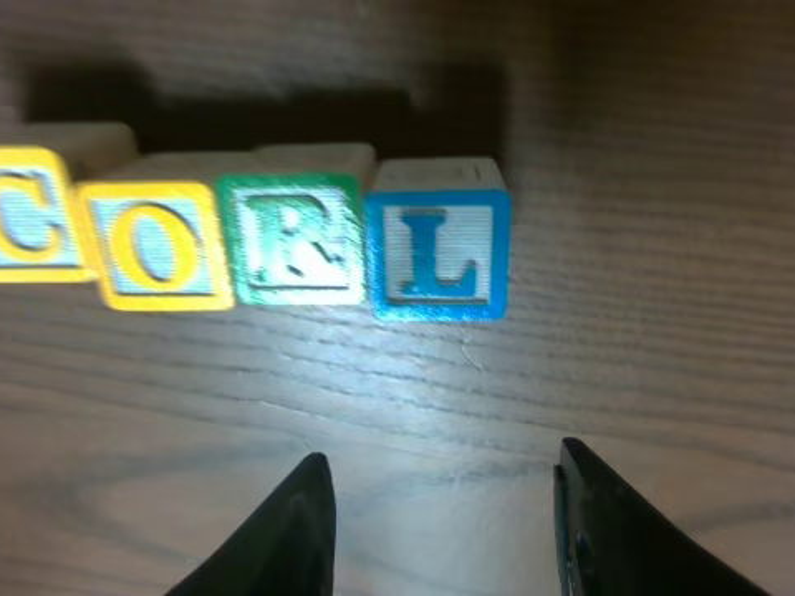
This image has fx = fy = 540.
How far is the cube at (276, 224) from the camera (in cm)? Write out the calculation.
Actual span: about 2.9 cm
Edge pixels: (222, 224), (361, 224)
Span in the image = 361 - 222 = 139 px
Distance from the camera = focal length * actual span / span in the image = 540 * 2.9 / 139 = 11.3 cm
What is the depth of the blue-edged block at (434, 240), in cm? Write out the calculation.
Actual span: about 2.9 cm
Edge pixels: (368, 240), (509, 240)
Span in the image = 509 - 368 = 141 px
Distance from the camera = focal length * actual span / span in the image = 540 * 2.9 / 141 = 11.1 cm
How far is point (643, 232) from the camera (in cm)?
14.3
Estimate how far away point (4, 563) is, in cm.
20.8
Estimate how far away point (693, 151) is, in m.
0.134
